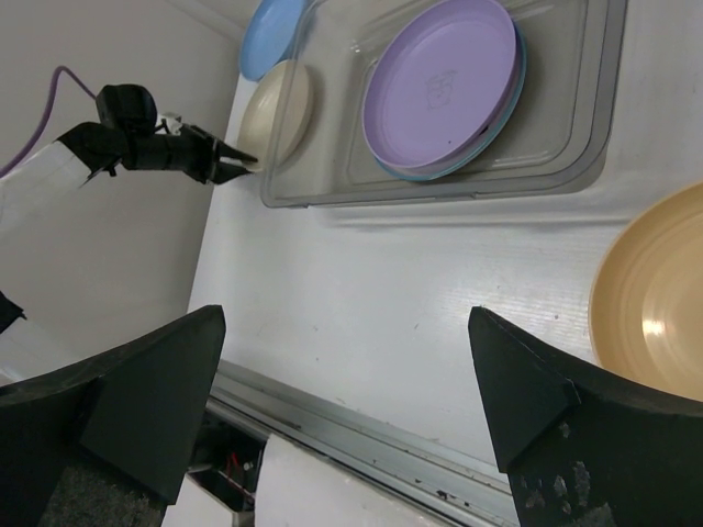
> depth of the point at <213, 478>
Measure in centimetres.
66.7 cm
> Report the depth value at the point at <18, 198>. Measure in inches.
19.4 in
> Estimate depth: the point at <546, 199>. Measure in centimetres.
39.0 cm
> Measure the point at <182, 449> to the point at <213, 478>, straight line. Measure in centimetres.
64.8 cm
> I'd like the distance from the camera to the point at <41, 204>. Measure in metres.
0.510 m
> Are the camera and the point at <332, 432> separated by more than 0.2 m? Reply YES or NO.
YES
